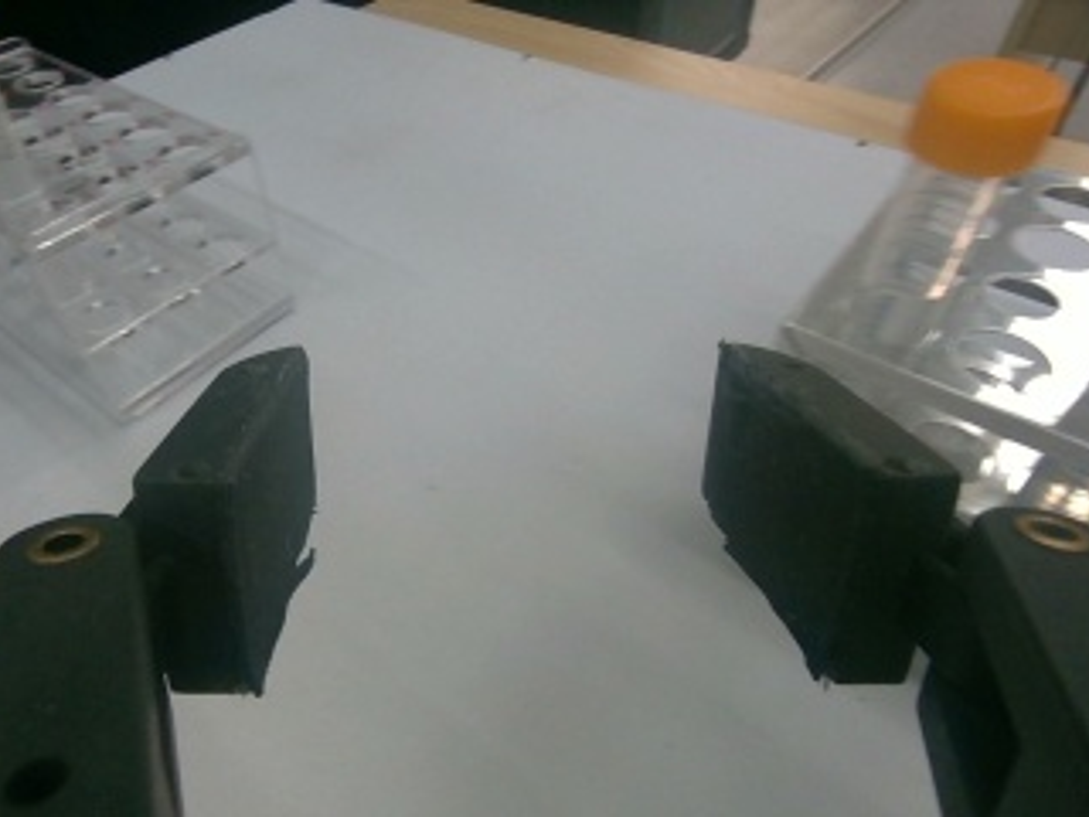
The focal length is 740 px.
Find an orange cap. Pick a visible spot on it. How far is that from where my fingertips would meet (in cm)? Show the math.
Where the fingertips would meet: pixel (516, 465), depth ≈ 11.2 cm
Orange cap: pixel (992, 100), depth ≈ 11.8 cm
Ahead = object depth - fingertip depth = 11.8 - 11.2 = 0.6 cm
Right of the fingertips ≈ 7.7 cm
Down from the fingertips ≈ -5.8 cm
Total distance = sqrt(ahead^2 + right^2 + down^2) = sqrt(0.6^2 + 7.7^2 + (-5.8)^2) = 9.7 cm
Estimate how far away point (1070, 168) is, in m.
0.363
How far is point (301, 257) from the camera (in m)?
0.317
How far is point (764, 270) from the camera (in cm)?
29.3
